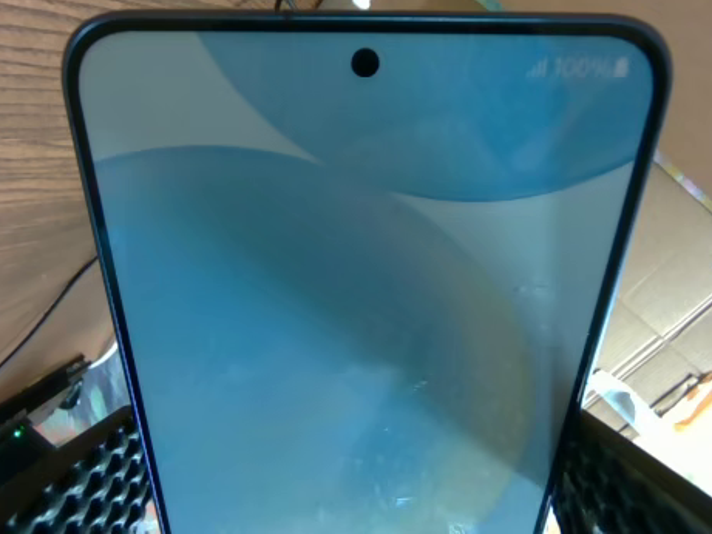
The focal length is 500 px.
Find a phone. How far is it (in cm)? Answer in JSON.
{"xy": [363, 172], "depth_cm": 6.7}
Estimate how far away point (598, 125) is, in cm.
6.4
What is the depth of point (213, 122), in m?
0.064
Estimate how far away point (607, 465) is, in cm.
7.0
